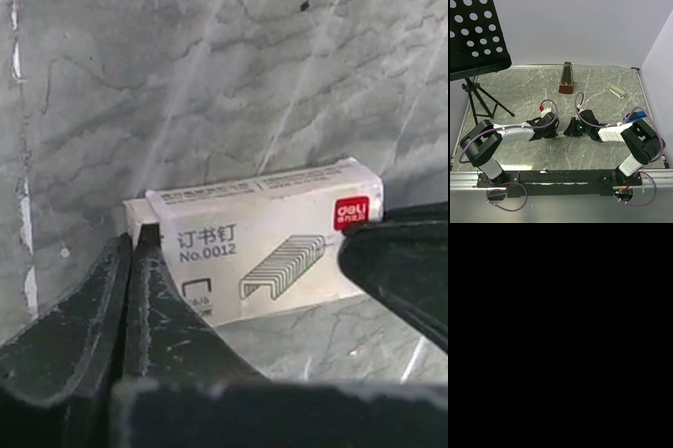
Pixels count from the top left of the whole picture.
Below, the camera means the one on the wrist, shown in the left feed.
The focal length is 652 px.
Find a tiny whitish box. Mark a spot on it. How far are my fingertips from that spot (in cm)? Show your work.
Where the fingertips would meet: pixel (136, 254), depth ≈ 14.9 cm
Tiny whitish box: pixel (272, 253), depth ≈ 15.4 cm
Ahead = object depth - fingertip depth = 15.4 - 14.9 = 0.5 cm
Right of the fingertips ≈ 3.2 cm
Down from the fingertips ≈ 0.0 cm
Distance = √(ahead² + right² + down²) = √(0.5² + 3.2² + 0.0²) = 3.2 cm
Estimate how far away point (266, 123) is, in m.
0.159
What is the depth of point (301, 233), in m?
0.155
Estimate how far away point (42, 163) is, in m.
0.144
